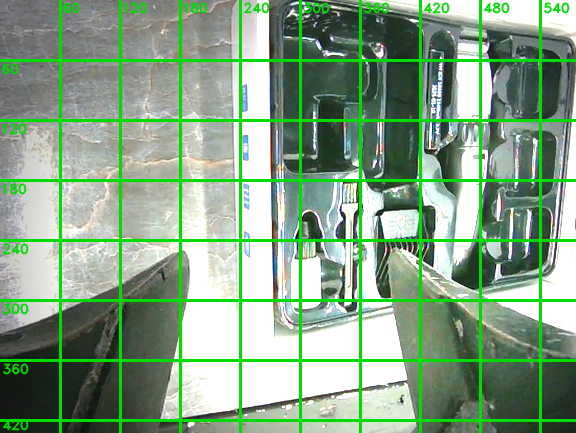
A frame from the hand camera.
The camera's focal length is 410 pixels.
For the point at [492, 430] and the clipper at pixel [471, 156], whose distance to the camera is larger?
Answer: The clipper at pixel [471, 156], by depth.
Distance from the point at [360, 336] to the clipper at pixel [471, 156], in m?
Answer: About 0.168 m apart.
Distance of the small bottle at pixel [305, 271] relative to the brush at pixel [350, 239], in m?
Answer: Just about 0.036 m.
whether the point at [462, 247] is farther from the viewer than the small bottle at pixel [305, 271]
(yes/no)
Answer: yes
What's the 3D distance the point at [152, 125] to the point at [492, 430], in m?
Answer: About 0.237 m, straight-line.
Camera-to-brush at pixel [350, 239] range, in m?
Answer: Maybe 0.262 m.
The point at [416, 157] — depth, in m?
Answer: Around 0.277 m.
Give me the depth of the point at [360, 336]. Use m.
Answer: 0.343 m from the camera.
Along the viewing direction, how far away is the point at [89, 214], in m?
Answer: Depth: 0.248 m.
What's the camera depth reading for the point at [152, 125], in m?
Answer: About 0.254 m.
